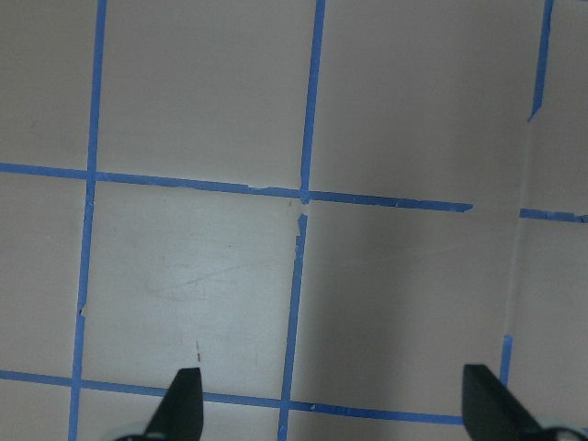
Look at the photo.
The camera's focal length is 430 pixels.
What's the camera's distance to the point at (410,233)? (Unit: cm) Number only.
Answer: 47.0
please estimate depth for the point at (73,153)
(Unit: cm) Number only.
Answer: 47.4
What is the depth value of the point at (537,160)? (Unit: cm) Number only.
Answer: 46.3
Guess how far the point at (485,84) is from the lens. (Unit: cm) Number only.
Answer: 46.0
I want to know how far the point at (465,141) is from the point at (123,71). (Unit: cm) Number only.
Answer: 38.2
